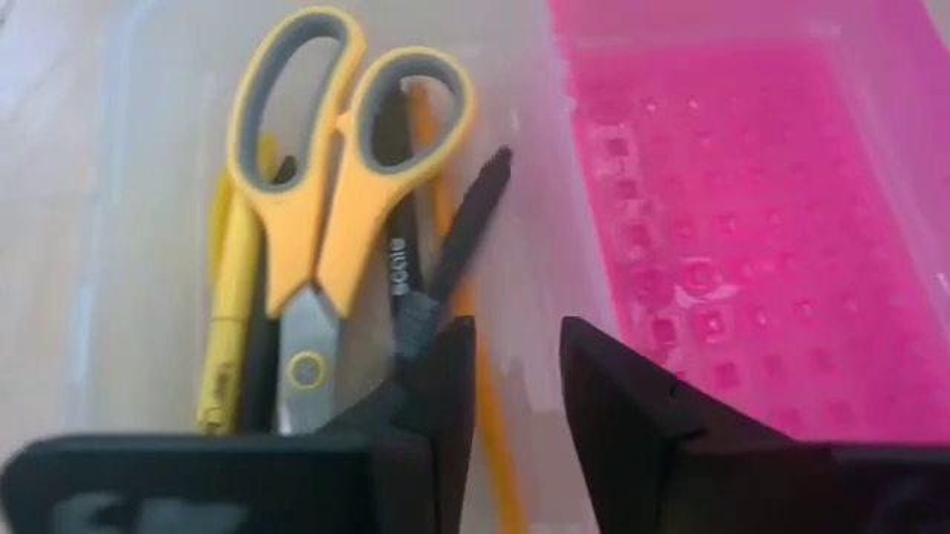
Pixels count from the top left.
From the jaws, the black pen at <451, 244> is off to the left as seen in the photo.
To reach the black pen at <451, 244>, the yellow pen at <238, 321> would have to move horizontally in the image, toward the right.
